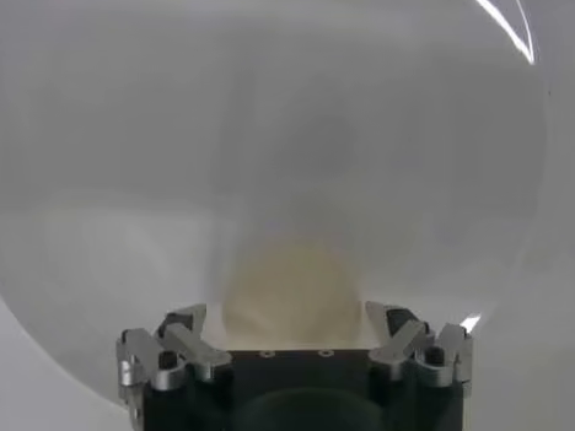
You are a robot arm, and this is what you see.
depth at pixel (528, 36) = 24.9 cm
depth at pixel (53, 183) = 20.5 cm
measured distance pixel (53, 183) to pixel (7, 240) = 3.7 cm
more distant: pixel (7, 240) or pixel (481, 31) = pixel (481, 31)
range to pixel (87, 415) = 22.7 cm
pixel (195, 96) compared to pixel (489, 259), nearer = pixel (195, 96)
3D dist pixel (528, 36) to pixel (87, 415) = 34.4 cm
